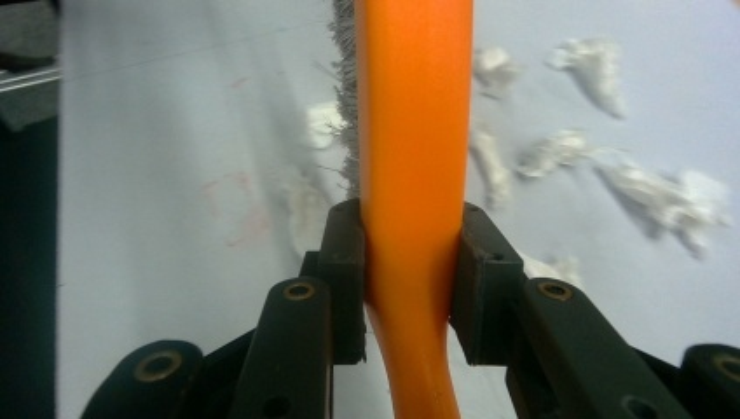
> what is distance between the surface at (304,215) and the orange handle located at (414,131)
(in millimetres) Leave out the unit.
150
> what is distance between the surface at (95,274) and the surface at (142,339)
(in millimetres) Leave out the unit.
47
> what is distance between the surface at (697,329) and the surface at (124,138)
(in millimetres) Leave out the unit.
345
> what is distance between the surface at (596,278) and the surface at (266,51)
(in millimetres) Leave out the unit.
257
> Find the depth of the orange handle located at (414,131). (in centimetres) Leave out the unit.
7.8
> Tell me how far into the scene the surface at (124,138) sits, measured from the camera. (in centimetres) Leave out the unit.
24.1
